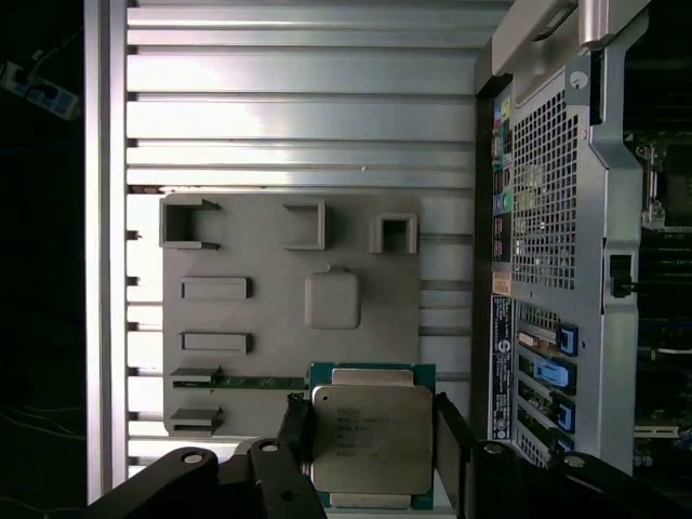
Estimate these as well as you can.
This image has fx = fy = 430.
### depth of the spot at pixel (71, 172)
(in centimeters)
about 117.6 centimeters

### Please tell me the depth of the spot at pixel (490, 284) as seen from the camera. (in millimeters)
about 349 millimeters

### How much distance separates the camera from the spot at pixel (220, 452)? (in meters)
about 0.371 meters

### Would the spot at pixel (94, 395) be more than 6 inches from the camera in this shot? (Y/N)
Y

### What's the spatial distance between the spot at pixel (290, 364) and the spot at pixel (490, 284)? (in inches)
about 7.1 inches

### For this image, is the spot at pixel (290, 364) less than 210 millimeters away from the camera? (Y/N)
N

